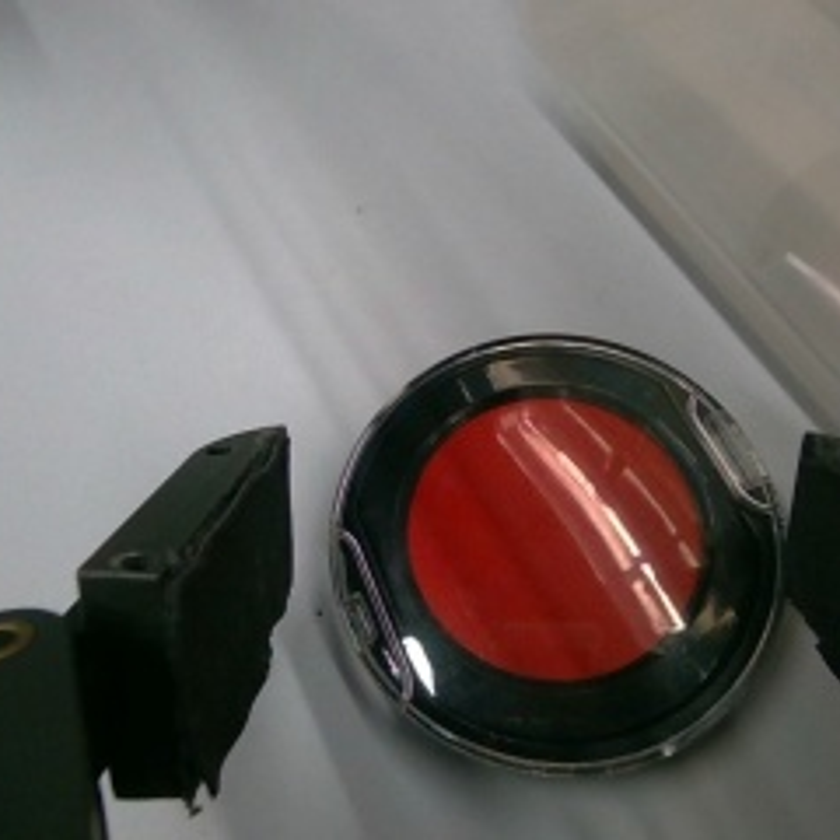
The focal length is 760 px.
Question: What's the camera depth reading for the red disc at (554, 523) (mm)? Digits only.
Answer: 107

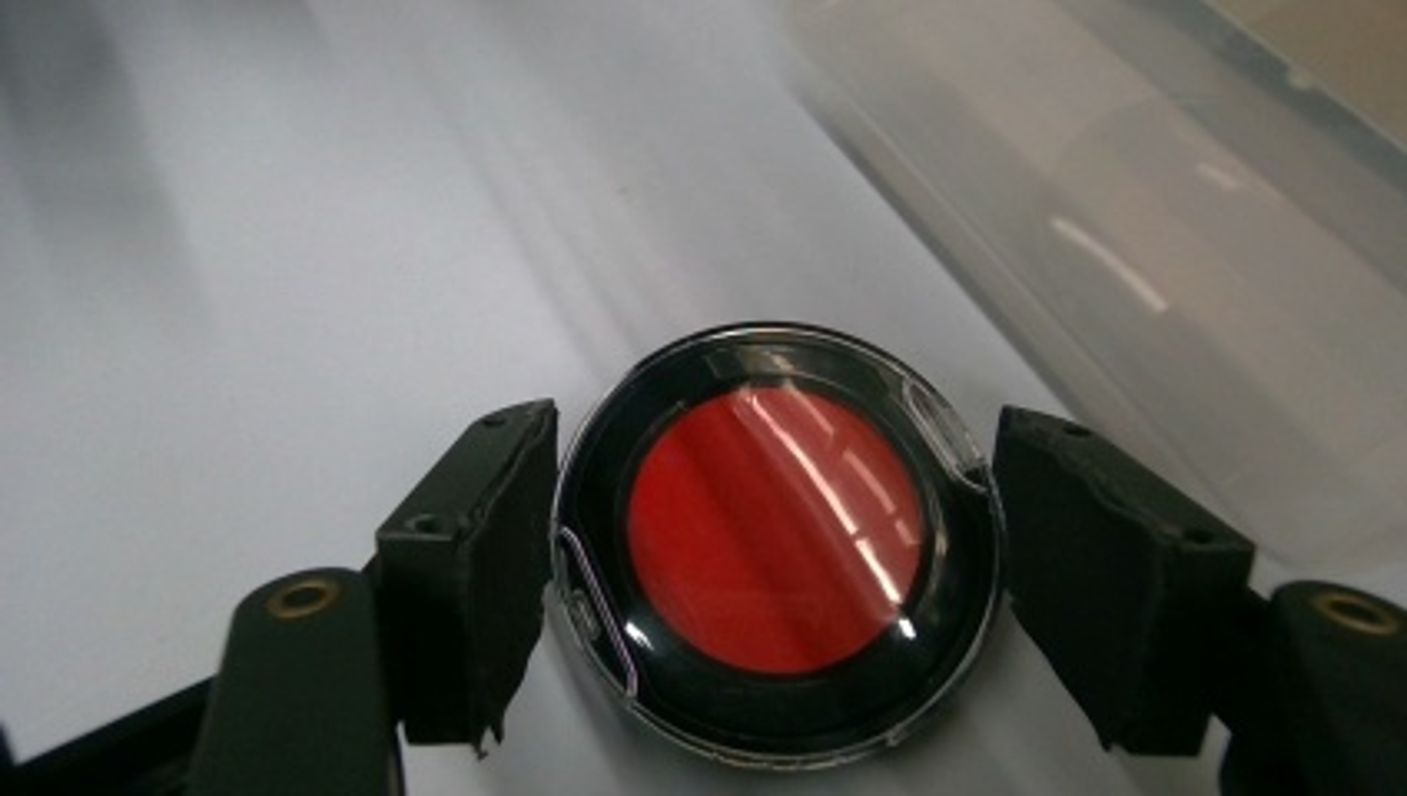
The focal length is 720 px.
Question: What's the camera depth reading for the red disc at (774, 532) (mm)? Digits only.
Answer: 86

